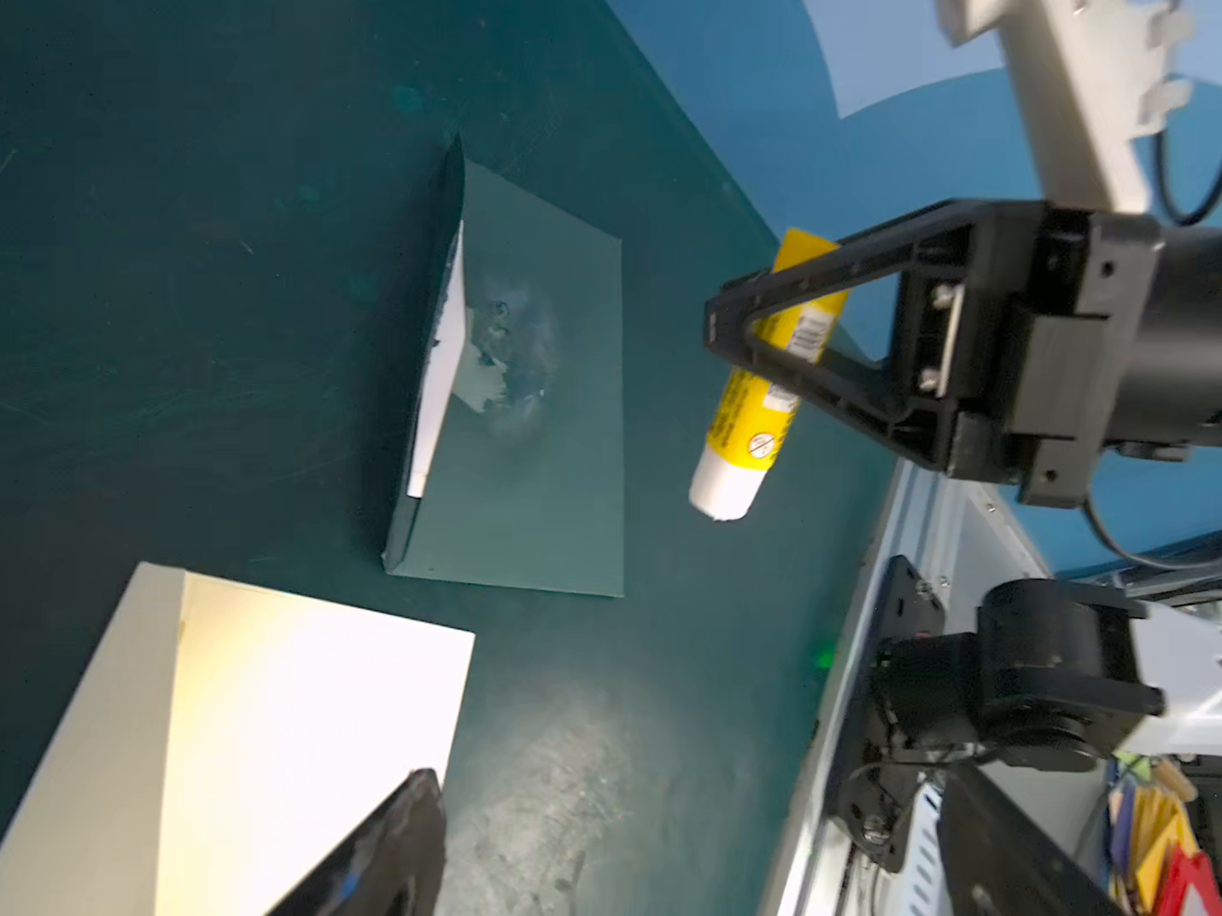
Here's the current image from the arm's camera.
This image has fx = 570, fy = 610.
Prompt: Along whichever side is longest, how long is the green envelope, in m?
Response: 0.204 m

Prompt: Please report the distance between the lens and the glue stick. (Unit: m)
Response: 0.188 m

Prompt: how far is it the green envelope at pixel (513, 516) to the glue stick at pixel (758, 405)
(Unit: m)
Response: 0.136 m

